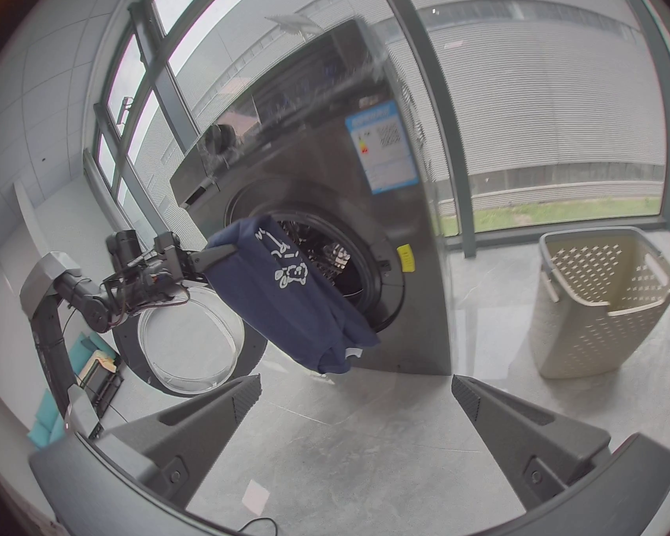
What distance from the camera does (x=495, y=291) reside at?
691mm

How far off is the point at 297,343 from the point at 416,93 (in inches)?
40.32

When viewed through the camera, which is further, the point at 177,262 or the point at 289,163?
the point at 289,163

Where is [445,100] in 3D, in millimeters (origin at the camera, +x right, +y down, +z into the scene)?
(397, -630, 565)

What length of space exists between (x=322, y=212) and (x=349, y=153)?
115 mm

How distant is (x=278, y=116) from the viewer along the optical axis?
24.8cm

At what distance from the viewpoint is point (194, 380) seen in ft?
1.618

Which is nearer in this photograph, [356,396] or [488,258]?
[356,396]

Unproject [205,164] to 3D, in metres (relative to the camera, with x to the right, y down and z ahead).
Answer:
(-0.265, -0.211, 0.355)

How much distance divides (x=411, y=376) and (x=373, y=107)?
715 mm

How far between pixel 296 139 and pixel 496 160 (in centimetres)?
98.2

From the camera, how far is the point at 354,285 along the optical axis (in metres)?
0.586

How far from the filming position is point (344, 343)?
378 millimetres

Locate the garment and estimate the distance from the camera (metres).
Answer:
[287,295], 0.307 metres

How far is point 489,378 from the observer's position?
466 mm

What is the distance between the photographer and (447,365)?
1.631ft

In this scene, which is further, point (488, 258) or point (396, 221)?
point (488, 258)

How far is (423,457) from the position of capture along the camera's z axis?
15.23 inches
